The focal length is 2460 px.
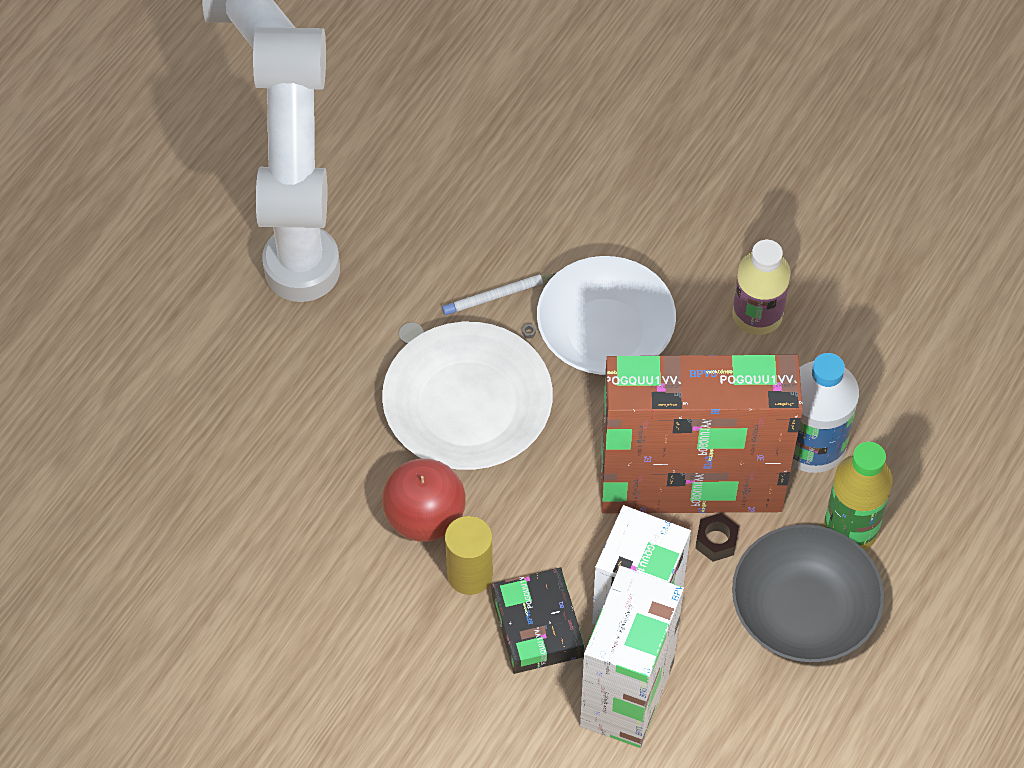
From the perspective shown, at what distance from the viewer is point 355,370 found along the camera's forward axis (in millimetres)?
2519

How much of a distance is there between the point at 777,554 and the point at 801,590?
0.04 meters

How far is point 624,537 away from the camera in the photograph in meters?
2.28

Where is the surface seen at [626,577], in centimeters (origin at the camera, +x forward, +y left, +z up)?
(221.3, -10.3, -17.4)

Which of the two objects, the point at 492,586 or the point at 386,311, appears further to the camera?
the point at 386,311

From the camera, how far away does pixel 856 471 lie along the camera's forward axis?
7.574 ft

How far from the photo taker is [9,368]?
8.274ft

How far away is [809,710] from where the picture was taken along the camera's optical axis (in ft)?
7.65

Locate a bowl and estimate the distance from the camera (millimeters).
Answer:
(605, 312), 2548 millimeters

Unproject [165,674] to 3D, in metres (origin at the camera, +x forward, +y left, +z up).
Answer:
(2.353, 0.331, -0.277)

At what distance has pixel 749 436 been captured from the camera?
90.54 inches

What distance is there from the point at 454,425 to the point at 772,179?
0.45 meters

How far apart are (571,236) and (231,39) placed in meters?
0.46

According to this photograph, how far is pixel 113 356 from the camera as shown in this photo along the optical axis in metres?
2.53

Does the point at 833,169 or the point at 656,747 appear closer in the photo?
the point at 656,747

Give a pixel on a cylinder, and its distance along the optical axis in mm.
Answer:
[469, 555], 2323 mm

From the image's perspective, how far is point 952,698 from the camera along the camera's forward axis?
2.34 metres

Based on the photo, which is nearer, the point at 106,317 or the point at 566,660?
the point at 566,660

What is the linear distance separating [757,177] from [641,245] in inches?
6.02
